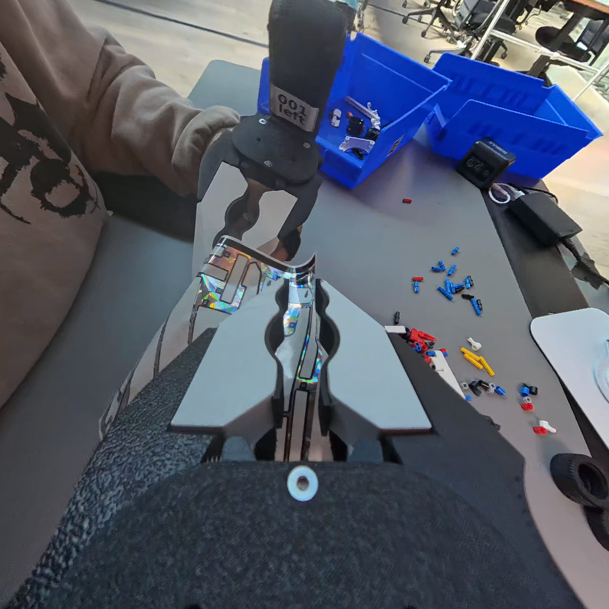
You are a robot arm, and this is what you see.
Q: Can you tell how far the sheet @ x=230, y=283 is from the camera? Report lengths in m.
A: ~0.144 metres
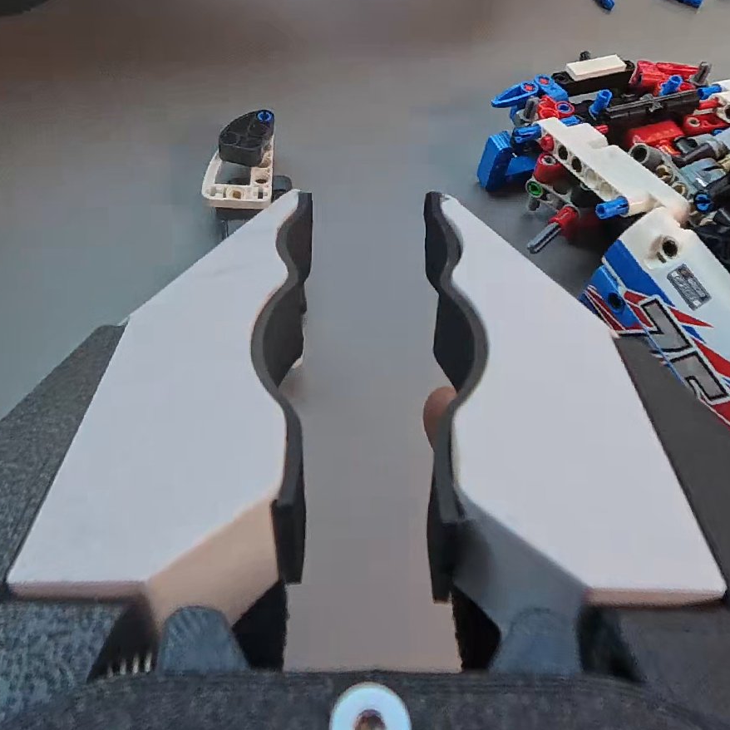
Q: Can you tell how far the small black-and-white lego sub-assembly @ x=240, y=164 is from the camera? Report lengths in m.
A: ~0.246 metres
